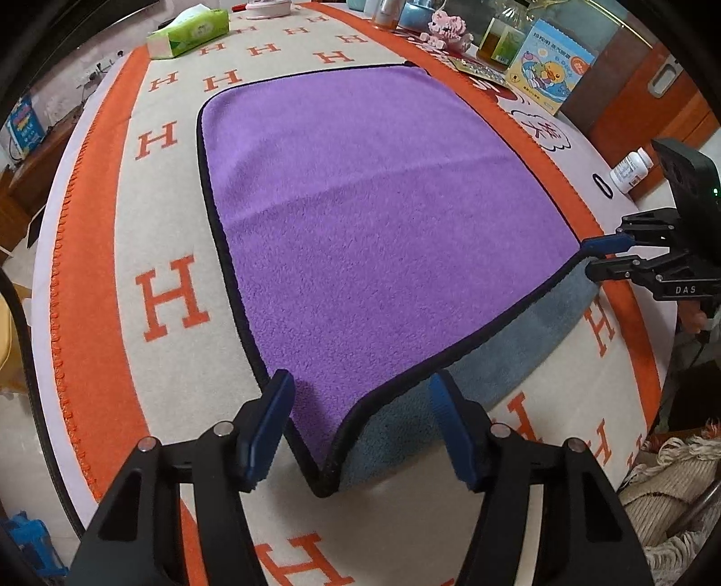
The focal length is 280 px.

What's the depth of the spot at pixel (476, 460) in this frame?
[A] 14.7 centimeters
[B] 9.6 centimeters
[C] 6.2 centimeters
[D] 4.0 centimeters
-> C
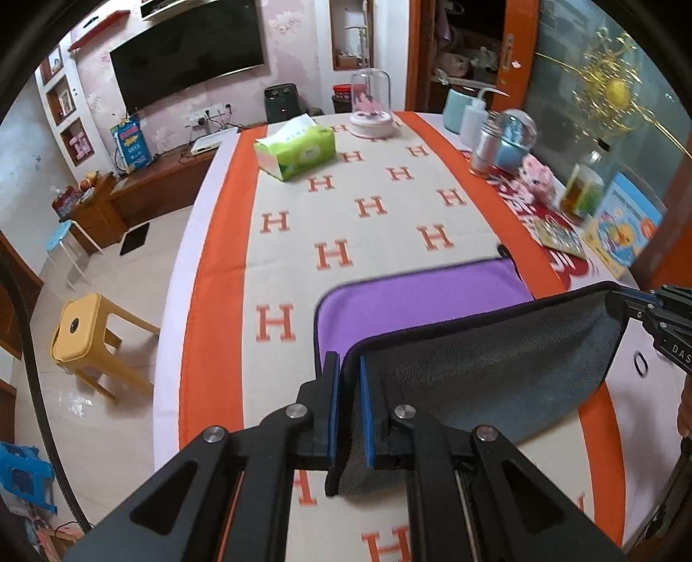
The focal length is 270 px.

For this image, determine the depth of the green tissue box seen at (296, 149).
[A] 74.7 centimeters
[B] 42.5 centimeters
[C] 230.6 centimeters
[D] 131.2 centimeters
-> B
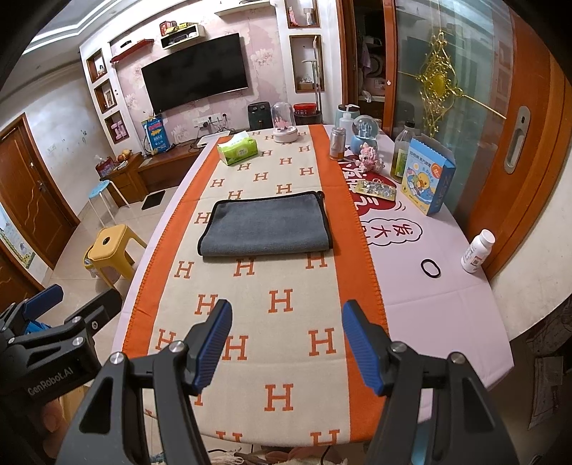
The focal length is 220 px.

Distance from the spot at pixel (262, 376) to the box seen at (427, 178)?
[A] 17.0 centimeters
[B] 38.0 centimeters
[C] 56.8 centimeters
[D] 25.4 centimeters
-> C
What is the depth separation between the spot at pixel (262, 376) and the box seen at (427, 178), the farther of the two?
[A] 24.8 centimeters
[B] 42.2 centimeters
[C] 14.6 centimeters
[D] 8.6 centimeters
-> C
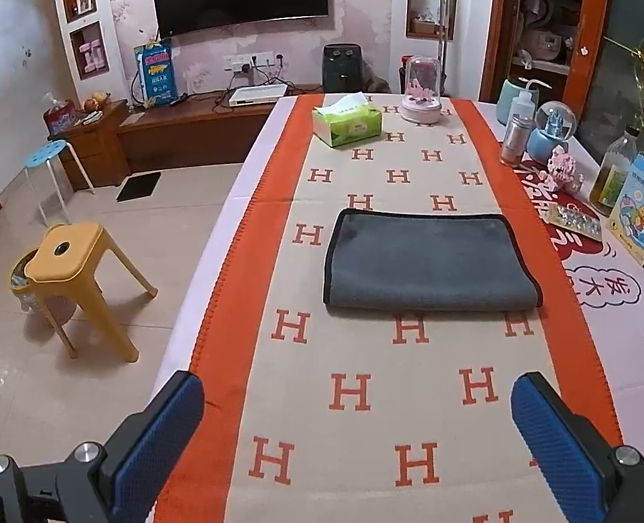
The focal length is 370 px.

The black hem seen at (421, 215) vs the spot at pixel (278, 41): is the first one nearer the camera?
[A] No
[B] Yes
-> B
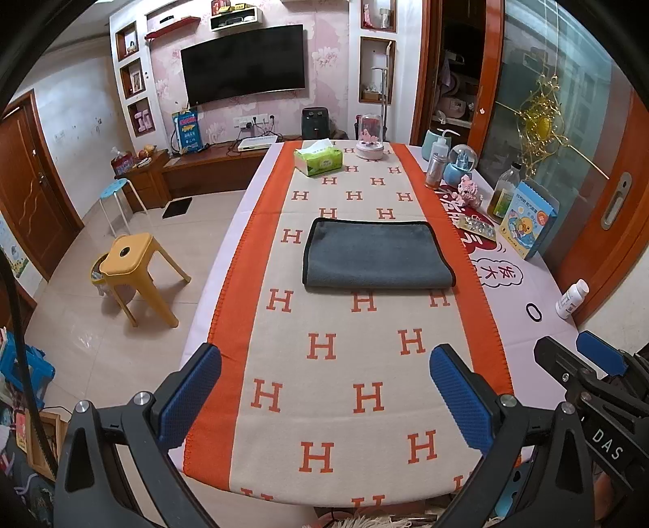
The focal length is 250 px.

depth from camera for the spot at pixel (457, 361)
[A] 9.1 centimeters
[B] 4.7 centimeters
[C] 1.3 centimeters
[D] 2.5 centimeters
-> A
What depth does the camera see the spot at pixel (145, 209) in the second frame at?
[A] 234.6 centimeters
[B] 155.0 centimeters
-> B
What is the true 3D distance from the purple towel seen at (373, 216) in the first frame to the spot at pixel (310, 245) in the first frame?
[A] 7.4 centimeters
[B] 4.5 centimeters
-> B
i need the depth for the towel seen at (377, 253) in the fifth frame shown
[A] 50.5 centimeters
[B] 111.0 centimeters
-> A
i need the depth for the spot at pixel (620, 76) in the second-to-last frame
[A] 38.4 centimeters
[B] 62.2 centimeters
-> B
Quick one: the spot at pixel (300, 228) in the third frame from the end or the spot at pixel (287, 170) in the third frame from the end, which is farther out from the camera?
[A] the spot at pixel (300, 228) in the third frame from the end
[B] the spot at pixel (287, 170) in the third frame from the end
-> B
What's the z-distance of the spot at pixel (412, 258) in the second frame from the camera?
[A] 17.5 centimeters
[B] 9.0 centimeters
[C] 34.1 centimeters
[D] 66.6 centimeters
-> C
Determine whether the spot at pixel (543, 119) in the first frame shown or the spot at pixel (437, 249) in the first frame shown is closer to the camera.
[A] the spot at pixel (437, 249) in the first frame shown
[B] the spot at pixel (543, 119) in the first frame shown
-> A
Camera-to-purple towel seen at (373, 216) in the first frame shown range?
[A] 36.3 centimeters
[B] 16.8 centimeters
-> B
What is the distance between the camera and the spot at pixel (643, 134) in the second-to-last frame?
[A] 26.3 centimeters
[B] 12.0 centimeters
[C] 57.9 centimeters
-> C
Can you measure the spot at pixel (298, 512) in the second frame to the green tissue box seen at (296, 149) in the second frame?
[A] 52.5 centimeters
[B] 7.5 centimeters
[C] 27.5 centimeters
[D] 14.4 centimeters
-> A
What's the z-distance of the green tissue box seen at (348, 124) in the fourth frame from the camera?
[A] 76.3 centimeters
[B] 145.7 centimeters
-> A
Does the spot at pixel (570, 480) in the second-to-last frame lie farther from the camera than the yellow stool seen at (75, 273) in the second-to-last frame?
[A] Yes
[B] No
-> B
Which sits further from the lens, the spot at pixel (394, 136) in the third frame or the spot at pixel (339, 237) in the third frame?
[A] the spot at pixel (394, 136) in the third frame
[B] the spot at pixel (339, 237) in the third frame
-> A
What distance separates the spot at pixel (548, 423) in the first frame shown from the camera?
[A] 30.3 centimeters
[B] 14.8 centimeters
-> B
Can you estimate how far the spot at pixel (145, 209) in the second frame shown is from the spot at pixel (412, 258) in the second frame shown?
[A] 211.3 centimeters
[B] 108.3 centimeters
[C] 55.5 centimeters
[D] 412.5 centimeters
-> A
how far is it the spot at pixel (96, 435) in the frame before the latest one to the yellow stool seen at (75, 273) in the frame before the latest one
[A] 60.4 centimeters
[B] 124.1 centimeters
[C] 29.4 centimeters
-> A
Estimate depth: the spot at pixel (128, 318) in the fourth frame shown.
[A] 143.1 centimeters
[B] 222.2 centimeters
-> A
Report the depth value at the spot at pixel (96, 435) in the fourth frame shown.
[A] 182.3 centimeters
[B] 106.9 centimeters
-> B
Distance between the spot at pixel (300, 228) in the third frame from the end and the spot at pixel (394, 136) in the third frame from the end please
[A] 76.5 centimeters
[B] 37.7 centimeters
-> A
